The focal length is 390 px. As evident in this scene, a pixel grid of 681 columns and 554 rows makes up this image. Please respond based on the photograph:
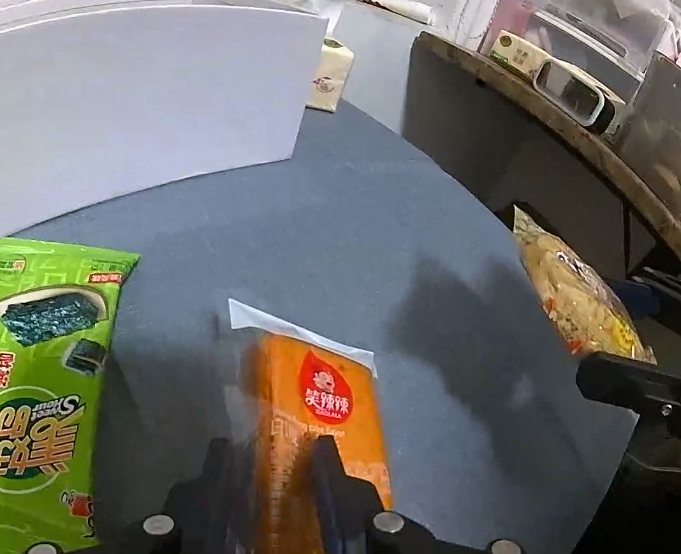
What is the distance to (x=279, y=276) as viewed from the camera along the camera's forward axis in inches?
8.08

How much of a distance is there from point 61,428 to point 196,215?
0.484 feet

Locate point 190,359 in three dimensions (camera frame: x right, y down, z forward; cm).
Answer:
(-6.3, 3.4, 15.4)

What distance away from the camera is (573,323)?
0.409 feet

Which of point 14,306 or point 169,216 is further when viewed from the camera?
point 169,216

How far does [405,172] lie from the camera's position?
353mm

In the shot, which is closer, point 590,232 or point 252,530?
point 252,530

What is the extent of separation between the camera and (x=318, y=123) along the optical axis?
37.5 cm

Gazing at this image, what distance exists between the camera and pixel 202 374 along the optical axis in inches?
5.94

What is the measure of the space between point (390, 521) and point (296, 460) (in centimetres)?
4.6

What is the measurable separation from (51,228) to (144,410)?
0.128 m

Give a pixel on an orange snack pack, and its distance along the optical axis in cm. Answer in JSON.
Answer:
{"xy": [291, 501], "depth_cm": 10.1}

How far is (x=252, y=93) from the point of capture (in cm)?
22.9

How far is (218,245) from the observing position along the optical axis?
0.207 meters

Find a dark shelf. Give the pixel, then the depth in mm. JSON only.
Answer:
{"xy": [535, 116], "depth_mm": 518}

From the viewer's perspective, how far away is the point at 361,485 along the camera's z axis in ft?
0.289

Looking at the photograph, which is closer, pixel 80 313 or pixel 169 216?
pixel 80 313

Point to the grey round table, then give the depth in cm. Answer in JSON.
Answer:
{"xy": [312, 237], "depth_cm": 23.7}

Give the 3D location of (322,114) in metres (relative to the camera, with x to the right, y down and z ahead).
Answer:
(-0.013, -0.175, 0.398)

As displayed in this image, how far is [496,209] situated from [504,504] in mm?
1279
